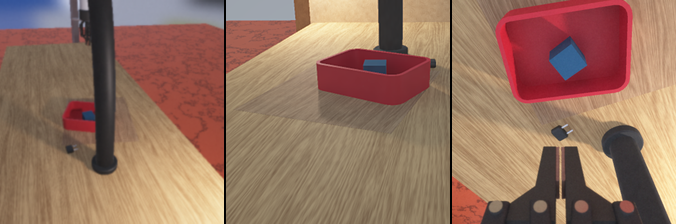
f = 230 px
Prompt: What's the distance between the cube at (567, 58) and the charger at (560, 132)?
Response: Somewhere around 18.1 centimeters.

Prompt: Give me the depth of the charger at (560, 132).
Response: Depth: 49.1 centimeters.

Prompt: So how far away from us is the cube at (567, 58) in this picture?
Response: That's 36.6 centimeters.

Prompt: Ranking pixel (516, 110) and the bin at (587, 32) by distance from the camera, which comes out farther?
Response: That would be pixel (516, 110).

